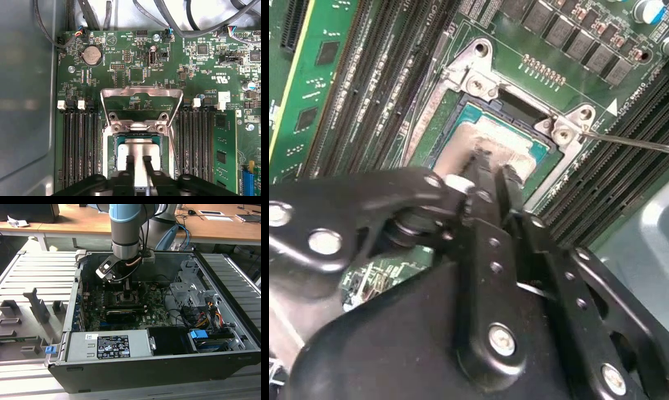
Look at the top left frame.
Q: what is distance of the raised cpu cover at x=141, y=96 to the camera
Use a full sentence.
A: The distance between the camera and the raised cpu cover at x=141, y=96 comes out to 7.0 inches.
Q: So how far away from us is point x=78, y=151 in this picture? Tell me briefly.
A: The camera is separated from point x=78, y=151 by 6.8 inches.
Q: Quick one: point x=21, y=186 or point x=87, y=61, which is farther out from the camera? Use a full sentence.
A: Measured from the camera, the farther of point x=87, y=61 and point x=21, y=186 is point x=87, y=61.
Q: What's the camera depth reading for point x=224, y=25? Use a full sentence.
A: The distance between the camera and point x=224, y=25 comes out to 6.8 inches.
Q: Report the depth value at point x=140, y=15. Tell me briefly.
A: Measured from the camera, point x=140, y=15 is 7.7 inches away.
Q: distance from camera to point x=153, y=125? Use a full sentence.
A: Seen from the camera, point x=153, y=125 lies at a depth of 6.7 inches.
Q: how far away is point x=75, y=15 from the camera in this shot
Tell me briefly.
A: The range from the camera to point x=75, y=15 is 7.9 inches.
